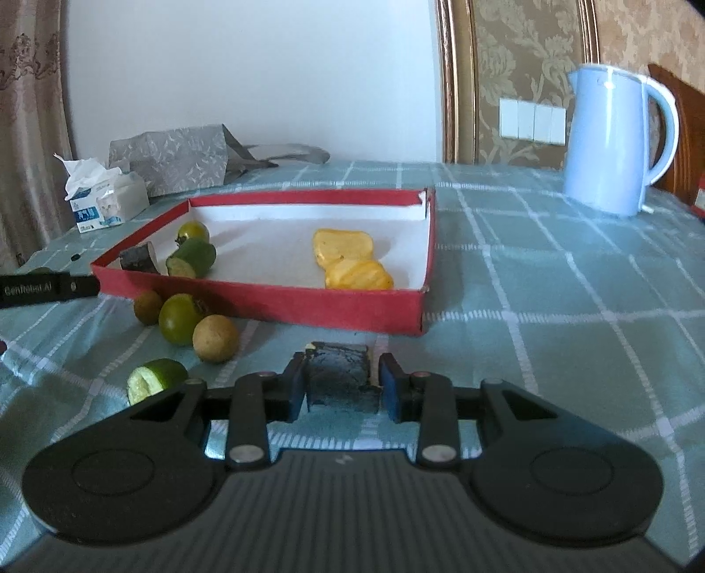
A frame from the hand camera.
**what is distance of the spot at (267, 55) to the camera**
The spot at (267, 55) sits about 0.690 m away.

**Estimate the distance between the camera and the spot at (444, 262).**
I'd say 0.282 m.

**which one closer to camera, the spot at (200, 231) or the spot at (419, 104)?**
The spot at (200, 231), it seems.

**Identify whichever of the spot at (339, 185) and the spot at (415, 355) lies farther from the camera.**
It's the spot at (339, 185).

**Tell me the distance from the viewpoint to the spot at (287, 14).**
Estimated at 0.626 m.

